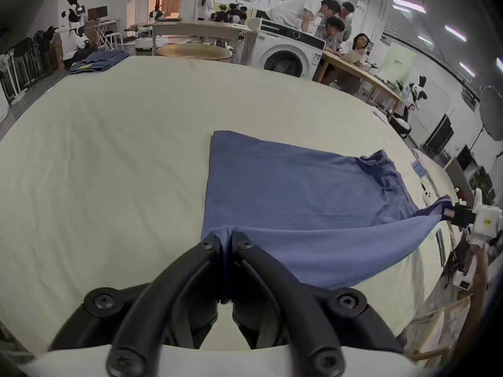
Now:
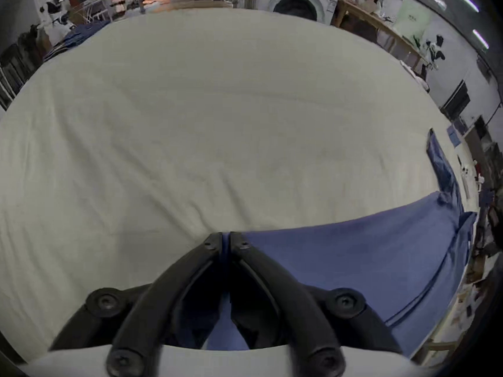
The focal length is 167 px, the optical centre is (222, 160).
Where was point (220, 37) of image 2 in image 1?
[215, 95]
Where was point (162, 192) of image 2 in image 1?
[176, 183]
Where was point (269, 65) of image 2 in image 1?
[244, 120]
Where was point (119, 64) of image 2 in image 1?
[145, 103]
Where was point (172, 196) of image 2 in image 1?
[181, 185]
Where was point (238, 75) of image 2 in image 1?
[223, 126]
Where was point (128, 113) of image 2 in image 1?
[156, 140]
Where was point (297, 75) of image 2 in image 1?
[261, 127]
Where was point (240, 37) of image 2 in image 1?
[229, 95]
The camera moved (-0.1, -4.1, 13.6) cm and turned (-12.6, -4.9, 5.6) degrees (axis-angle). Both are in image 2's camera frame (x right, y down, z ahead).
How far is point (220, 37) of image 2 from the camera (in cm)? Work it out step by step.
Same point in image 1: (215, 95)
Lens distortion: too large to triangulate
Estimated depth ≈ 27.4 cm
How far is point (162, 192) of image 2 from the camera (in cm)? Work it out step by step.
Same point in image 1: (176, 183)
Lens distortion: small
Without the rotation = (176, 183) rotated by (12.6, 4.9, -5.6) degrees = (192, 150)
Disparity in y = 150 − 192 = -42 px
Pixels from centre = 150 − 160 = -10 px
Depth = (focal length × move down − pixels from centre × move ahead) ÷ disparity = (167 × (-4.1) − (-10) × 13.6) ÷ (-42) = (-684.7 − (-136)) ÷ (-42) = -548.7 ÷ (-42) = 13.1 cm
